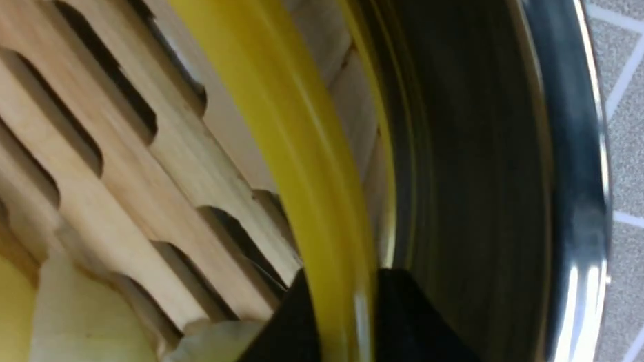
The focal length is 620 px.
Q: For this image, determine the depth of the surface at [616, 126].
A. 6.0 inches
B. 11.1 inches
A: A.
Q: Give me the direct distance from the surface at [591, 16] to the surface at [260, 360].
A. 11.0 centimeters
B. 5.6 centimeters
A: A.
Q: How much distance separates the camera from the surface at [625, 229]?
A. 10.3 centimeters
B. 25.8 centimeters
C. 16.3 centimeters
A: C.
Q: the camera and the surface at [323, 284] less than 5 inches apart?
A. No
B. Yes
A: B.
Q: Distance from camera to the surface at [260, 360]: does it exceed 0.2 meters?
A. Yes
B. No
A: B.
